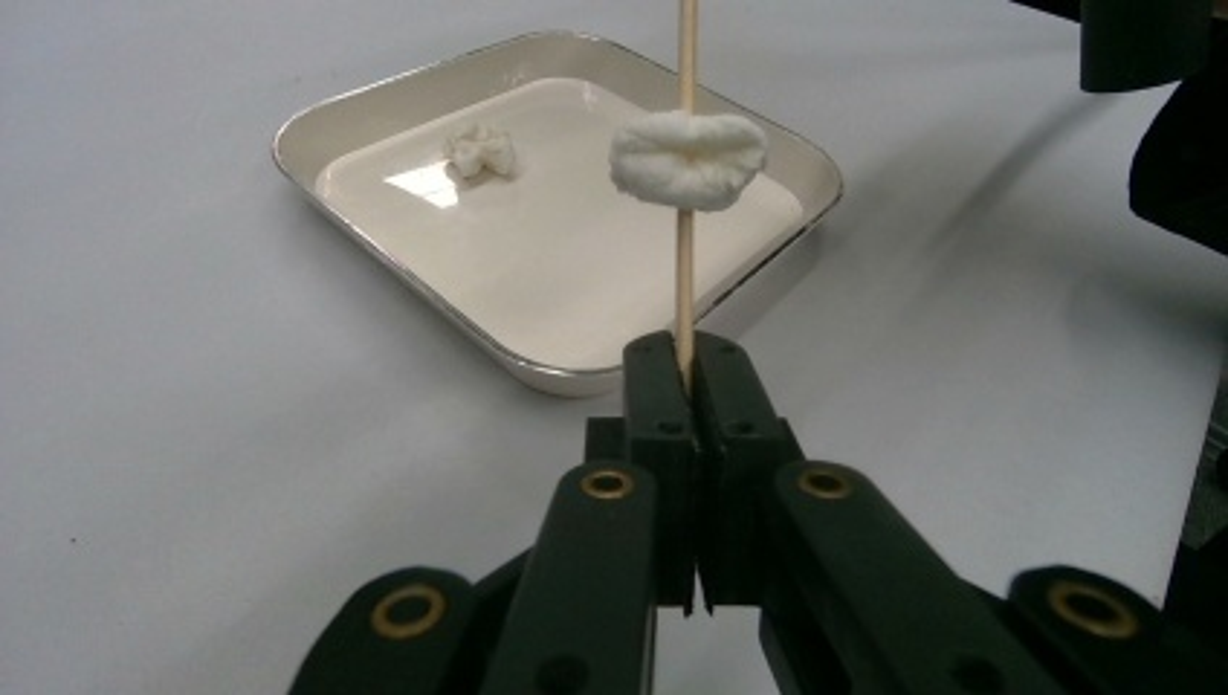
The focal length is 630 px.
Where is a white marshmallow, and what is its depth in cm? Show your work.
Position in the image: (687, 157)
Edges: (682, 205), (691, 116)
Size in pixels = √((691 − 682)² + (205 − 116)²) = 89 px
True size ≈ 1.4 cm
Depth = focal length × true size / size in pixels = 630 × 1.4 / 89 = 9.9 cm
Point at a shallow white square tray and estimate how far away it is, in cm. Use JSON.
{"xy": [534, 253], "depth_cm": 19.9}
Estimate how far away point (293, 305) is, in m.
0.177
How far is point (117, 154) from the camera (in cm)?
21.1
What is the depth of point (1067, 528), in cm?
15.8
